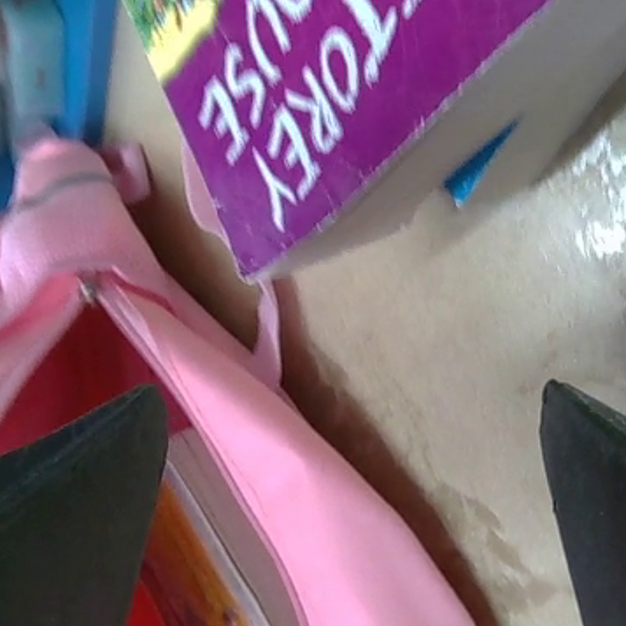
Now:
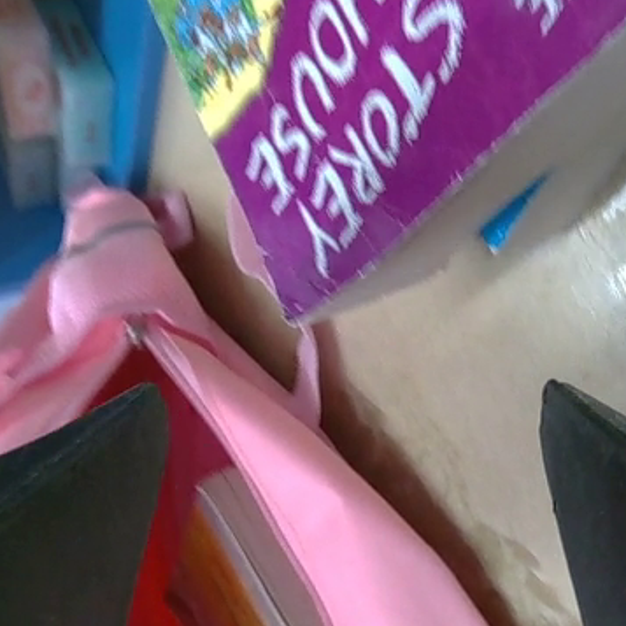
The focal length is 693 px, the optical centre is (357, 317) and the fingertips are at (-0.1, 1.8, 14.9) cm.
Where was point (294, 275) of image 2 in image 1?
[249, 229]
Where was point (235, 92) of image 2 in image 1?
[186, 31]
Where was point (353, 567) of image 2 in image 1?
[314, 528]
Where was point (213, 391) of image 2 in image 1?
[170, 351]
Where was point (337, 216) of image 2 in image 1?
[294, 166]
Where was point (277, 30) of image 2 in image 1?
out of view
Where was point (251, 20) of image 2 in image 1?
out of view
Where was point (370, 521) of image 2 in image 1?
[332, 482]
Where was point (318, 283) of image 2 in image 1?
[275, 237]
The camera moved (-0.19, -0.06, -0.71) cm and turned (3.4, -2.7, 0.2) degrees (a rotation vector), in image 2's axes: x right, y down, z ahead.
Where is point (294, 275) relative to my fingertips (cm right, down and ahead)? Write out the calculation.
Match in image 1: (249, 229)
Lens distortion: small
Corrected for the turn = (249, 229) rotated by (-3.4, 2.7, -0.2) degrees = (283, 271)
Disparity in x = 283 - 294 = -11 px
Pixels from centre = 283 - 357 = -74 px
Depth = (focal length * move right - pixels from centre * move ahead) / disparity = (693 * (-0.19) - (-74) * (-0.71)) / (-11) = (-131.67 - 52.54) / (-11) = -184.21 / (-11) = 16.7 cm
Right of the camera = (x - centre x) * depth / focal length = (294 - 357) * 16.7 / 693 = -1.5 cm
Down from the camera = (y - centre y) * depth / focal length = (275 - 317) * 16.7 / 693 = -1.0 cm
From the fingertips = (right, down, depth) - fingertips = (-1.5, -1.0, 16.7) - (-0.1, 1.8, 14.9) = (-1.4, -2.8, 1.8) cm
Between the fingers? no
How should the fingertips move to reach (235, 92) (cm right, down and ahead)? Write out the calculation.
Match in image 1: (186, 31)
Lens distortion: small, but the point shifts too little to triangulate reliably
Estimated depth ≈ 16.9 cm
Right of the camera = (x - centre x) * depth / focal length = (235 - 357) * 16.9 / 693 = -3.0 cm
Down from the camera = (y - centre y) * depth / focal length = (92 - 317) * 16.9 / 693 = -5.5 cm
From the fingertips = (right, down, depth) - fingertips = (-3.0, -5.5, 16.9) - (-0.1, 1.8, 14.9) = (-2.9, -7.3, 2.0) cm
Between the fingers? no
